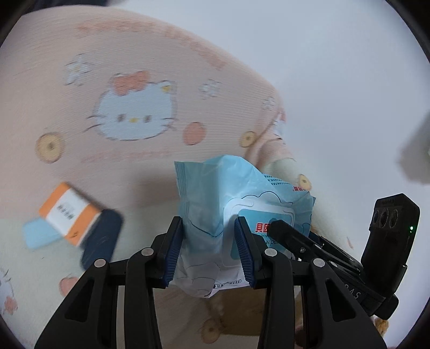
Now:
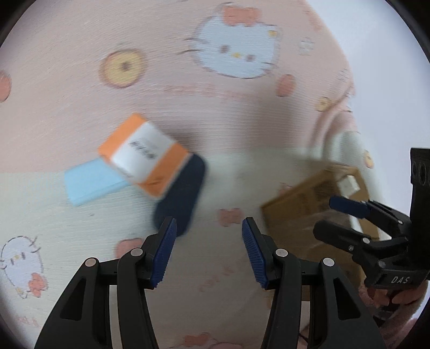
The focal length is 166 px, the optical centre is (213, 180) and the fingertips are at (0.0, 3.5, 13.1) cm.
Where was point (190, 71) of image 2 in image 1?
[96, 143]
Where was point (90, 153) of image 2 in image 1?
[35, 213]
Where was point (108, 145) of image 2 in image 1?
[44, 208]
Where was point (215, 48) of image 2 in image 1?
[113, 119]
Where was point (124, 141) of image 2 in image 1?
[54, 205]
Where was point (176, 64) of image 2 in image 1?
[85, 139]
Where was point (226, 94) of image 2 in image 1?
[132, 156]
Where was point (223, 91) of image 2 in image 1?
[128, 154]
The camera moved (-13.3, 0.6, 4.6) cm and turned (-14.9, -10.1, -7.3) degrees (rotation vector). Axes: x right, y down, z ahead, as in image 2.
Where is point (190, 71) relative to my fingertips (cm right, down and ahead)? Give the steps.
Match in image 1: (96, 143)
Lens distortion: too large to triangulate
Depth by eye: about 22.4 cm
Right of the camera: about -3.7 cm
Down from the camera: about -17.6 cm
Offset = (right, down, depth) - fingertips = (-3.7, -17.6, 22.4) - (0.0, 3.5, 13.1) = (-3.7, -21.1, 9.3) cm
If I closed now, would that point be between the fingertips? no
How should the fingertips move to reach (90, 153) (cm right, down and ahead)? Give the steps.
Match in image 1: (35, 213)
Lens distortion: too large to triangulate
Depth by eye: about 22.2 cm
Right of the camera: about -20.7 cm
Down from the camera: about -4.5 cm
Offset = (right, down, depth) - fingertips = (-20.7, -4.5, 22.2) - (0.0, 3.5, 13.1) = (-20.7, -8.0, 9.1) cm
If I closed now, would that point be between the fingertips? no
